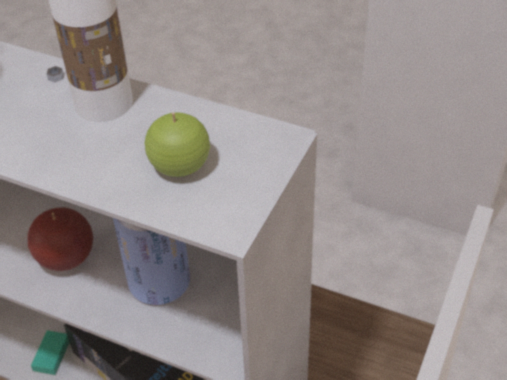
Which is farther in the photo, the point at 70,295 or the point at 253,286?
the point at 70,295

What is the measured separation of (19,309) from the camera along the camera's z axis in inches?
48.29

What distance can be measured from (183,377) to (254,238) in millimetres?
410

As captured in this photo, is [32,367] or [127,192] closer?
[127,192]

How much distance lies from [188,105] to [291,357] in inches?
13.74

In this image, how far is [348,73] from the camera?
3.002 meters

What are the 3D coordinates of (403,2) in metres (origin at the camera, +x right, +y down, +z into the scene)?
(0.365, -0.456, 1.994)

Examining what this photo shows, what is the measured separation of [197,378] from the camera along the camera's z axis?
105.8 cm

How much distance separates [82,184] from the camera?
765 millimetres

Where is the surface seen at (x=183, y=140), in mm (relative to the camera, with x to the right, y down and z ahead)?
(-62, -44, 730)

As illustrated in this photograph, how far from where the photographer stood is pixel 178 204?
0.745 m

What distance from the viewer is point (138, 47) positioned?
3.147 metres

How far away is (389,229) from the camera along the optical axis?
2476 mm

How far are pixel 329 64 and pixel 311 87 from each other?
0.490ft

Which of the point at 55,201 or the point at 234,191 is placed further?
the point at 55,201

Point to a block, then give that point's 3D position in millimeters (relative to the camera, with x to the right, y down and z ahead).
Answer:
(50,352), at (-286, 229, 1153)

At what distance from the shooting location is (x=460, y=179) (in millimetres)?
2309

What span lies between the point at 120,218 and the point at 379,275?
1705mm
